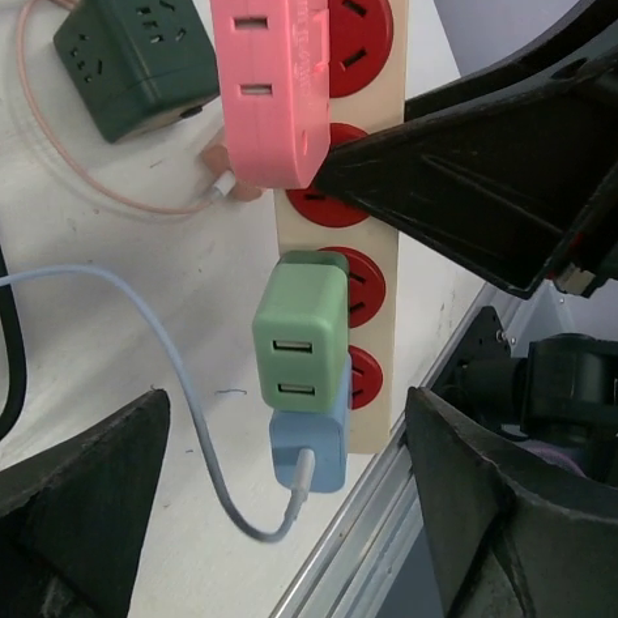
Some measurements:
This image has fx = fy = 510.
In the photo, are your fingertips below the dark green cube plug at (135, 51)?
Yes.

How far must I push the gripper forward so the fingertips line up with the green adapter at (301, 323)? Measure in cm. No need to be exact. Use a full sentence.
Counting only the direction the gripper points, the green adapter at (301, 323) is ahead of the jaw tips by 2 cm.

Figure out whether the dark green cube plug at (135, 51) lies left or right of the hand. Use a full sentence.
The dark green cube plug at (135, 51) is positioned to the gripper's left.

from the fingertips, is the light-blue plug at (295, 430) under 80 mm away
yes

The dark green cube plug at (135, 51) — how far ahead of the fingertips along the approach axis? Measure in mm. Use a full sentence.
To be level with the dark green cube plug at (135, 51), the gripper must still advance 158 mm.

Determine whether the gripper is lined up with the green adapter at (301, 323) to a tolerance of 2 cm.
yes

